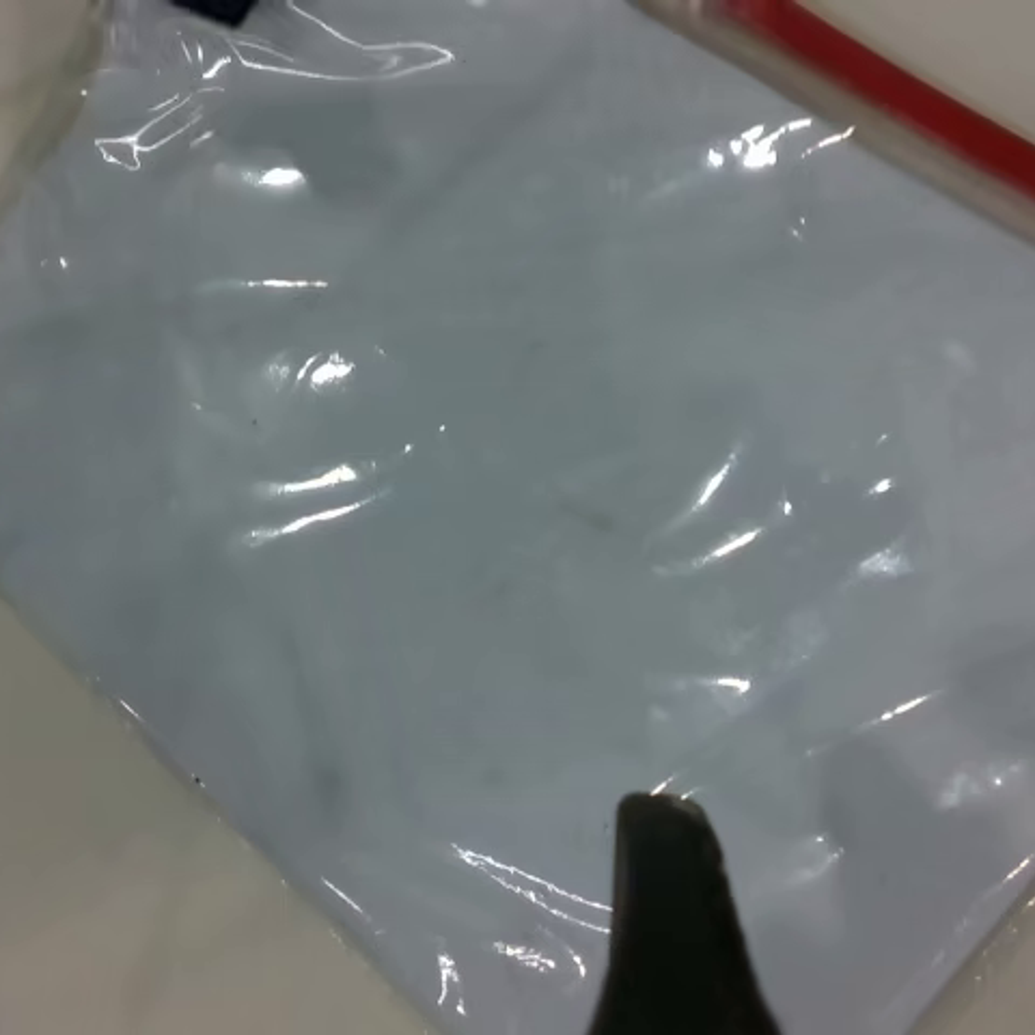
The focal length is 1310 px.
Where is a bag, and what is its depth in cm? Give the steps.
Pixel: (497, 497)
Opposite edges: (308, 894), (810, 76)
Size in pixels = √((810 − 308)² + (894 − 76)²) = 960 px
Physical size ≈ 22.2 cm
Distance from the camera = focal length × physical size / size in pixels = 1310 × 22.2 / 960 = 30.3 cm
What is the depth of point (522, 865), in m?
0.298
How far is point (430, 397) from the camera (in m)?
0.319
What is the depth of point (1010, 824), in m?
0.266
